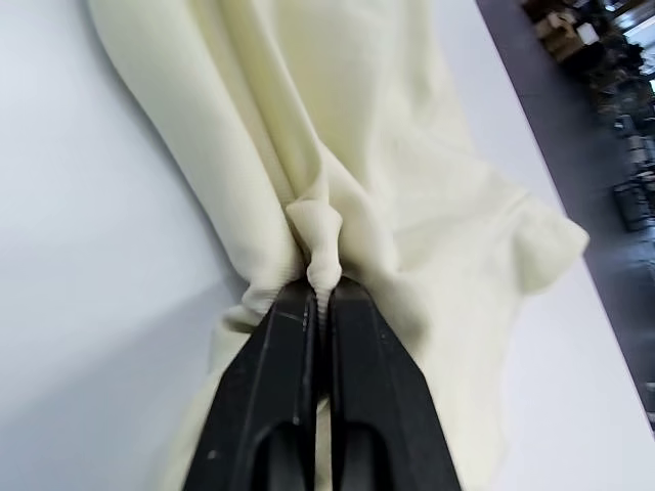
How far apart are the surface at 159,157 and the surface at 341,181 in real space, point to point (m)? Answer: Roughly 0.054 meters.
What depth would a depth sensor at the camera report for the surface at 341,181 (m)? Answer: It's 0.099 meters away.
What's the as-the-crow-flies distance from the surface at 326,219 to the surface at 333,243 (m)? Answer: Approximately 0.008 meters.
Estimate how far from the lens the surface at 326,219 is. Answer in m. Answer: 0.092 meters, roughly.
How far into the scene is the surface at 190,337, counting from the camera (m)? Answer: About 0.085 meters from the camera.
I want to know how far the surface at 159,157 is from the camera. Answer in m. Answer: The surface at 159,157 sits about 0.090 meters away.
